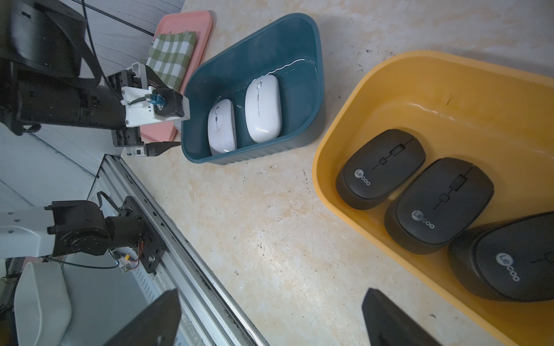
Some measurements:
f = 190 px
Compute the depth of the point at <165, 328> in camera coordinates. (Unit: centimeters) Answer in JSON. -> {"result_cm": 8.0}
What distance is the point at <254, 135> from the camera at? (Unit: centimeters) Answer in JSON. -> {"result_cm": 30.6}
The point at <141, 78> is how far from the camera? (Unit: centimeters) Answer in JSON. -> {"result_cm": 27.7}
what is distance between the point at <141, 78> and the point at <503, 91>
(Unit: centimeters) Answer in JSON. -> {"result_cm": 39.9}
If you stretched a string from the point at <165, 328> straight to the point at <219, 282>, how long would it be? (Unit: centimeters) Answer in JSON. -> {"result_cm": 29.1}
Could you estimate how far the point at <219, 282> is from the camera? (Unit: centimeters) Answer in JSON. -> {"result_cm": 34.4}
